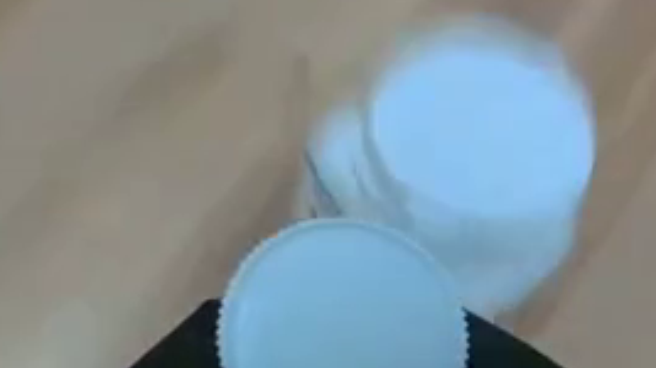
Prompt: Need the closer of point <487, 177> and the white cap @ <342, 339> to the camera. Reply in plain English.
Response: For point <487, 177> versus the white cap @ <342, 339>, closer to the camera is the white cap @ <342, 339>.

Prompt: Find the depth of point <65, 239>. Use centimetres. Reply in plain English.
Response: The depth of point <65, 239> is 20.2 centimeters.

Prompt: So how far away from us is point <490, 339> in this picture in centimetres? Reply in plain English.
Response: Point <490, 339> sits 9.1 centimeters from the camera.

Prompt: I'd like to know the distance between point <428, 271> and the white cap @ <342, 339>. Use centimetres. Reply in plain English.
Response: Point <428, 271> and the white cap @ <342, 339> sit about 1.2 centimeters from each other.

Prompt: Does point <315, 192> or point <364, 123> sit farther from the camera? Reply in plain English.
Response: In terms of distance to the camera, between point <315, 192> and point <364, 123> the larger belongs to point <315, 192>.

